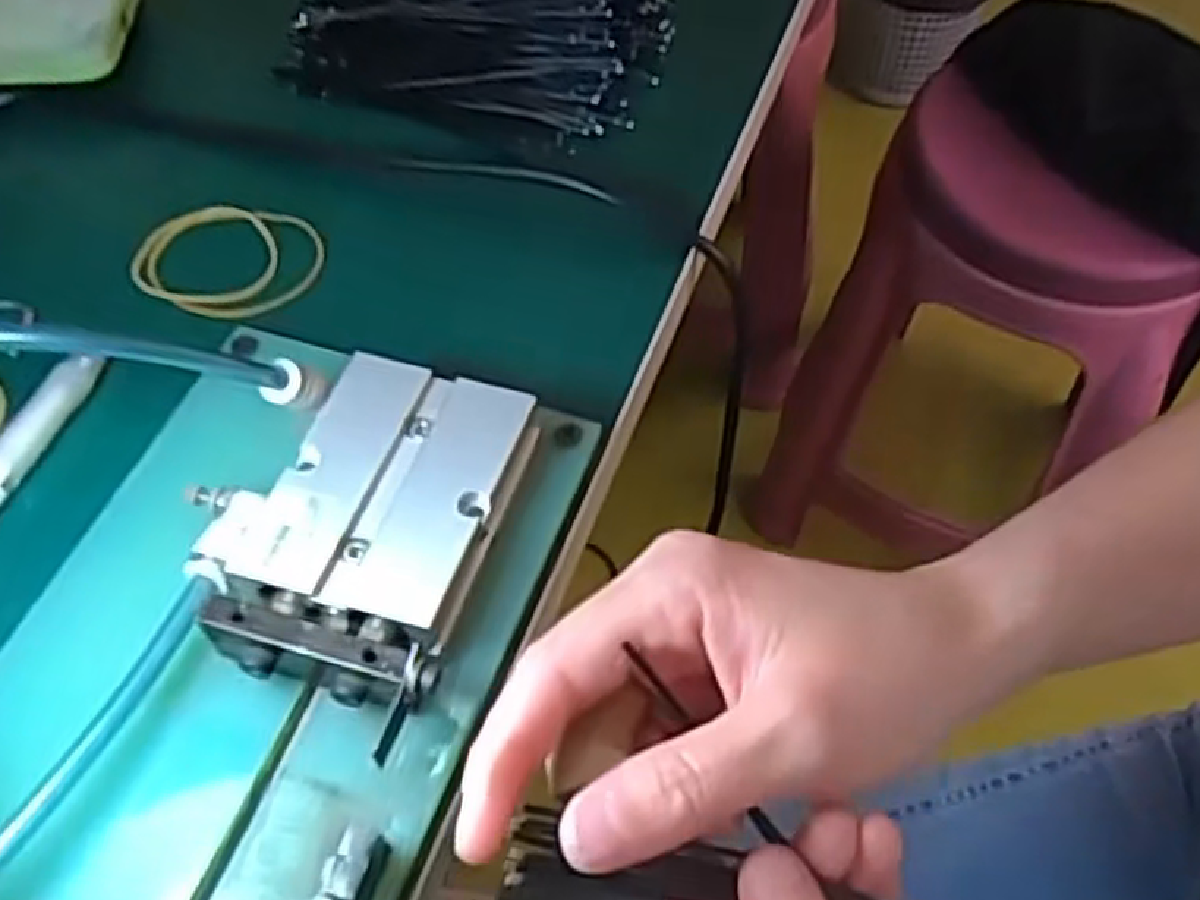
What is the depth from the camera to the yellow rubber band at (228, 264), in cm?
36.2
